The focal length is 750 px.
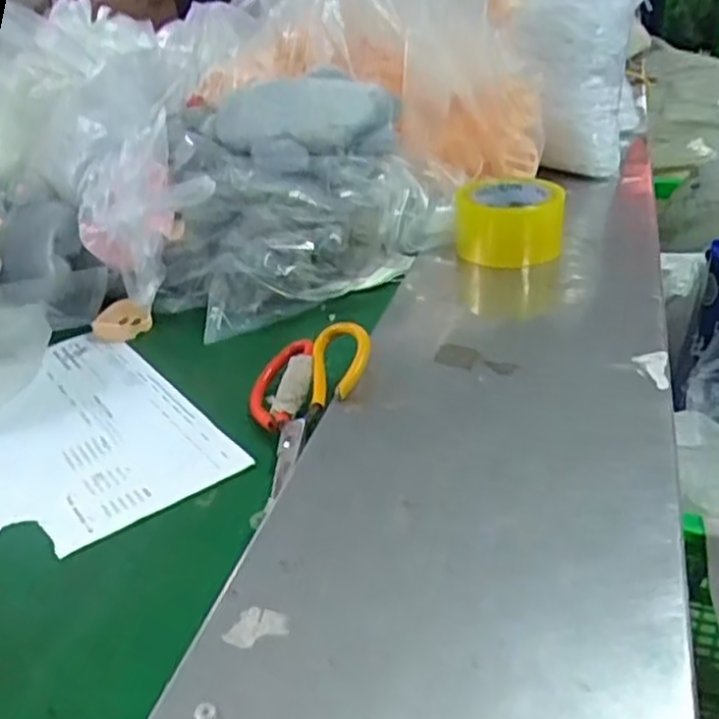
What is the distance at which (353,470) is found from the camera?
484 mm

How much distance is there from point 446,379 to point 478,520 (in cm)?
14.2

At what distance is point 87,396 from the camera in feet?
2.069

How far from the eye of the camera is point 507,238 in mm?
741

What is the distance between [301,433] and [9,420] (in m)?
0.248

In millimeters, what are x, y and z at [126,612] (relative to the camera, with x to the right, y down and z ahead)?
(-132, 143, 426)

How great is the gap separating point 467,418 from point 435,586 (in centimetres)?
14.8

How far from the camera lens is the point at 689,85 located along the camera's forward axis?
1881 millimetres

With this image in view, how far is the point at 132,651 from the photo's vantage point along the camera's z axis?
1.334 ft

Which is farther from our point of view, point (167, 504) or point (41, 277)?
point (41, 277)

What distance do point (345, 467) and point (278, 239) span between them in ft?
1.003

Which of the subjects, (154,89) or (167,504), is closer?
(167,504)

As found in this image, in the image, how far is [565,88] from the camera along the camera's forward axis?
859 mm

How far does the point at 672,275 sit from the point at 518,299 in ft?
1.772

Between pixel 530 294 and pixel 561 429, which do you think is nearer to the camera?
pixel 561 429

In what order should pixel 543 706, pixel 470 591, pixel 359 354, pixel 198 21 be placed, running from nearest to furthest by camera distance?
pixel 543 706, pixel 470 591, pixel 359 354, pixel 198 21

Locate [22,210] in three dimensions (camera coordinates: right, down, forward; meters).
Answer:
(-0.348, -0.154, 0.778)

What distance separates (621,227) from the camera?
0.825 metres

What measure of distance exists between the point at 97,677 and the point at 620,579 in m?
0.283

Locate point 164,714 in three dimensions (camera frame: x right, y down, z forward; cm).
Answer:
(-9.1, 16.5, 35.0)

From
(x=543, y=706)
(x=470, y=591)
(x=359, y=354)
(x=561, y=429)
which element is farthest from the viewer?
(x=359, y=354)

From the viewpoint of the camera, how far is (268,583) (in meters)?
0.409

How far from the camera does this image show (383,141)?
0.761m
